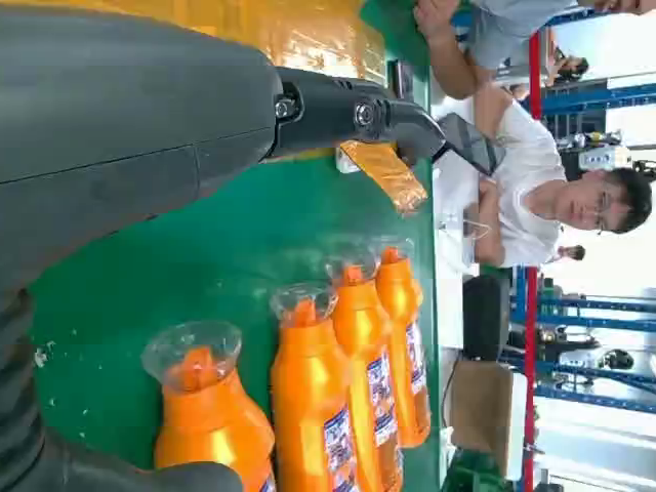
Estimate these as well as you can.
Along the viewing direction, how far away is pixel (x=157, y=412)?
302 mm, roughly.
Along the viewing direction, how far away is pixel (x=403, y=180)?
503 mm, roughly.
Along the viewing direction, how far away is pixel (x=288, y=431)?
395 mm, roughly.
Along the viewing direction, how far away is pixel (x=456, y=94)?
955 mm, roughly.
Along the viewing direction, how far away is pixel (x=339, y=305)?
481 mm, roughly.
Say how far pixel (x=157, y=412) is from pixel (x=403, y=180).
About 344 mm, straight-line.
